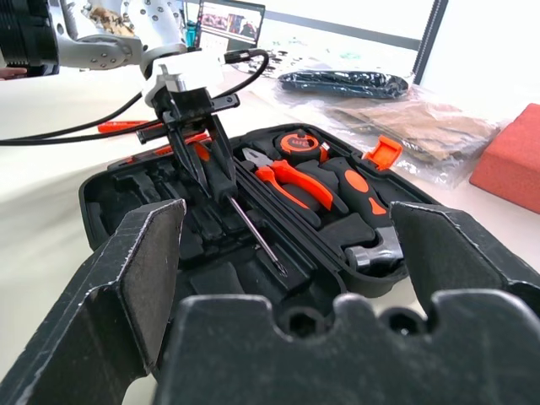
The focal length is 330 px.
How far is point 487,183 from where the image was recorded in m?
0.40

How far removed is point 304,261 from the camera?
261 millimetres

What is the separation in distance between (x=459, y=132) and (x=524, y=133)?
74 millimetres

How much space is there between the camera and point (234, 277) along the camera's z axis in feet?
0.80

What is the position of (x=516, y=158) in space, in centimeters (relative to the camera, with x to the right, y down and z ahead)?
(28.1, -4.6, 38.0)

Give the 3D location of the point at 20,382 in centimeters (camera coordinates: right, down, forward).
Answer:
(-3.5, 2.6, 4.6)

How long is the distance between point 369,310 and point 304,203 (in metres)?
0.27

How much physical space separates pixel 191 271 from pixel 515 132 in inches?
17.01

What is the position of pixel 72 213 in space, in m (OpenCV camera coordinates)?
(-0.186, 0.014, 0.317)

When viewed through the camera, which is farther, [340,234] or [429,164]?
[429,164]

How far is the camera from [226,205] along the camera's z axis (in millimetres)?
301

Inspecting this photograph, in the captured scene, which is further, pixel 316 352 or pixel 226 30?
pixel 226 30

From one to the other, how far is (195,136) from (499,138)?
0.37 metres

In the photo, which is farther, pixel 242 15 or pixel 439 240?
pixel 242 15

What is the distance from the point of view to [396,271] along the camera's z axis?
25.5 cm

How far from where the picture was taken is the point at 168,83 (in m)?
0.26

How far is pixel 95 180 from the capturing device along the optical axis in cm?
30.7

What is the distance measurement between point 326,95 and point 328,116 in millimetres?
86

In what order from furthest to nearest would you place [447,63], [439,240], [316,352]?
[447,63]
[439,240]
[316,352]

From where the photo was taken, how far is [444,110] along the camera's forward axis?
0.51m

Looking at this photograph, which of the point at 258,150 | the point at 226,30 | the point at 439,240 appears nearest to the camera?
the point at 439,240

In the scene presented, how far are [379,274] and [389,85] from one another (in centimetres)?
39.5

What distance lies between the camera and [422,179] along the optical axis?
415 millimetres
